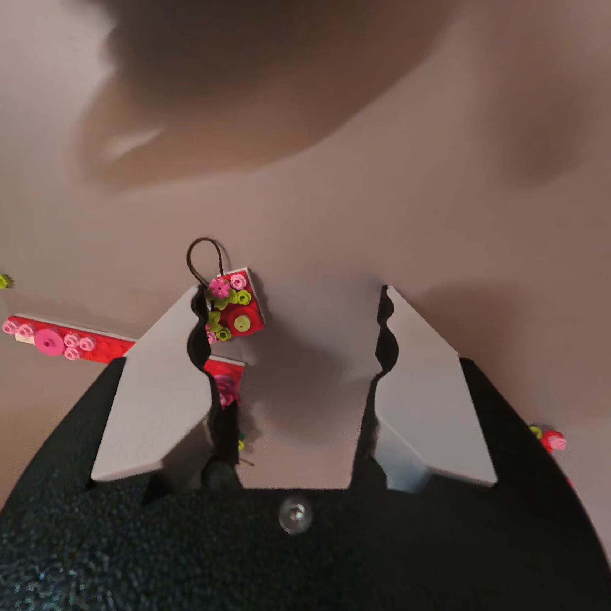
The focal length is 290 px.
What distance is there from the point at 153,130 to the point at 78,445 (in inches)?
5.07

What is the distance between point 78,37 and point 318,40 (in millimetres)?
97

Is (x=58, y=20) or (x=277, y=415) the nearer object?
(x=58, y=20)

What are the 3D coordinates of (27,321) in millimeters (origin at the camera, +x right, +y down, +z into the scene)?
(-150, 9, 148)

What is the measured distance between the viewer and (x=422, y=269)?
0.151 meters

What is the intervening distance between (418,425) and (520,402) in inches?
6.09

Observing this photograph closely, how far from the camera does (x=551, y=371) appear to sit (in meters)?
0.173

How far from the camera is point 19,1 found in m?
0.111

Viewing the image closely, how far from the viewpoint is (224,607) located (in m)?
0.038

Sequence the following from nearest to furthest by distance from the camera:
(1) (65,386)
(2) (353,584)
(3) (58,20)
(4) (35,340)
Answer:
(2) (353,584), (3) (58,20), (4) (35,340), (1) (65,386)

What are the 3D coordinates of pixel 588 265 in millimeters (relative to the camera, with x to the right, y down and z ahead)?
(142, -19, 153)

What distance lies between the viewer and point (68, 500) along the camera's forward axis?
51 millimetres

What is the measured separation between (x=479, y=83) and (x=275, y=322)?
0.139 metres

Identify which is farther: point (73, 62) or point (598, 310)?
point (598, 310)

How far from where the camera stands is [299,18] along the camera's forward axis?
11.7cm

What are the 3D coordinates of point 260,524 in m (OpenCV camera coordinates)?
(-0.008, 0.037, 0.047)

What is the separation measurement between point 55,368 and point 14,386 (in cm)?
3.3

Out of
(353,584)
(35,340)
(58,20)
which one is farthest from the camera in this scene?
(35,340)

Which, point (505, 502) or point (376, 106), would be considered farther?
point (376, 106)

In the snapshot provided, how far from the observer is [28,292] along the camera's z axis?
5.88 inches

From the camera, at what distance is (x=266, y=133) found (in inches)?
5.09

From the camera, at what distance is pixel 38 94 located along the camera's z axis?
121 mm
